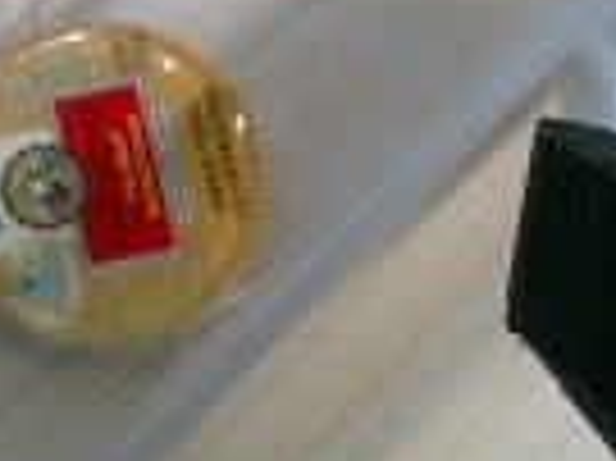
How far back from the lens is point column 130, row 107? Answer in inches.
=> Looks like 8.1 inches.
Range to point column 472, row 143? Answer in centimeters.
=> I'd estimate 25.1 centimeters.
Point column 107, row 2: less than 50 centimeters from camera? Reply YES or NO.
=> YES
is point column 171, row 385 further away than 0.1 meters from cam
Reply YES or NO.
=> YES
